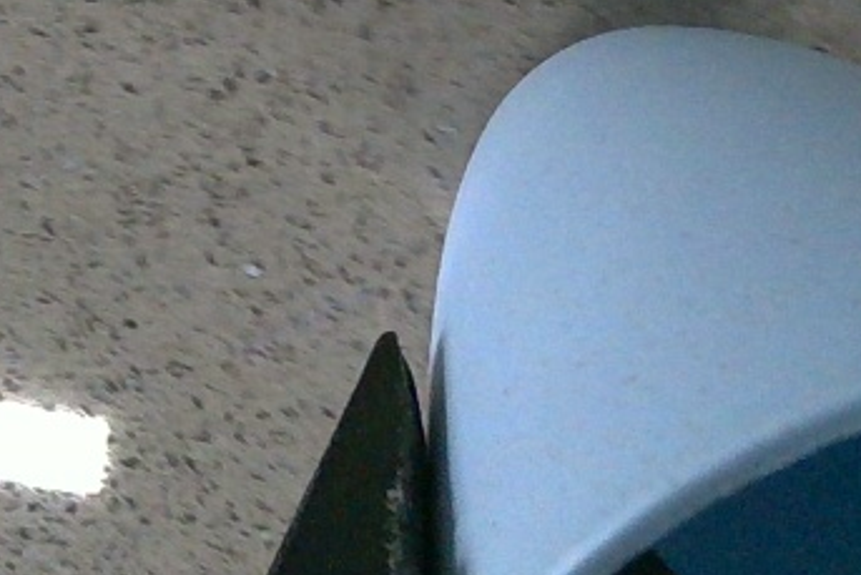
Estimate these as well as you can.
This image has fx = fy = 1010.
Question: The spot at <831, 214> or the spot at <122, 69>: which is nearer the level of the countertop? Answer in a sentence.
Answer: It's the spot at <122, 69>.

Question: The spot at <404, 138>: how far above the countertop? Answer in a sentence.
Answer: It's 0.0 cm up.

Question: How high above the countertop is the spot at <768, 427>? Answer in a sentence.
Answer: It's 12.4 cm up.

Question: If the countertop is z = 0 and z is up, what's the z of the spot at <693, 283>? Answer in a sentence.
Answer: It's 10.8 cm up.

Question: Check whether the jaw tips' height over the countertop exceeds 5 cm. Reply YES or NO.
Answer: YES.

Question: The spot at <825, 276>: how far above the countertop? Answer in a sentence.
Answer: Its height is 11.3 cm.

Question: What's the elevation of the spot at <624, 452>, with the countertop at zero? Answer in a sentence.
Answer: It's 11.9 cm up.

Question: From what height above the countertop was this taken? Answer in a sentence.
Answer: It's 17.8 cm up.

